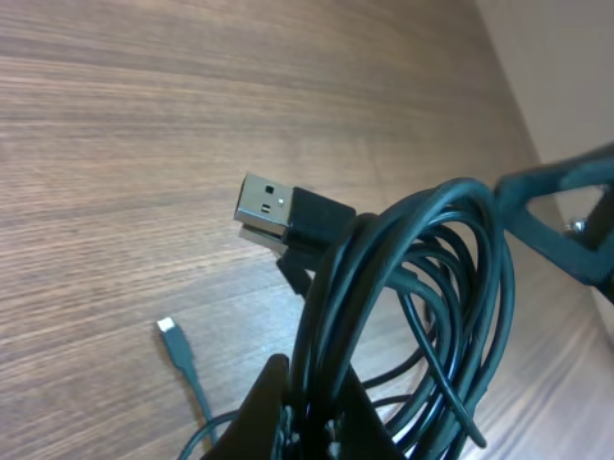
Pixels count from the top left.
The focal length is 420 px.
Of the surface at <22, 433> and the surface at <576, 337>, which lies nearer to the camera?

the surface at <22, 433>

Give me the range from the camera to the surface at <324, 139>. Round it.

39 cm

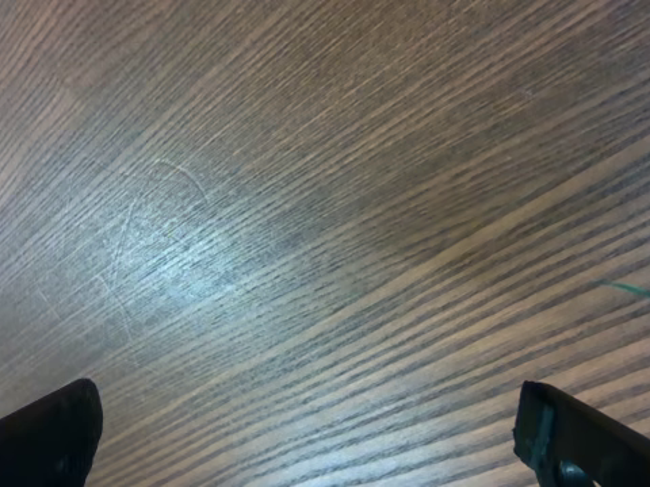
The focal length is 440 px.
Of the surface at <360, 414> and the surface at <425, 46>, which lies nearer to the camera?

the surface at <425, 46>

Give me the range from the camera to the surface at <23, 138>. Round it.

18 cm

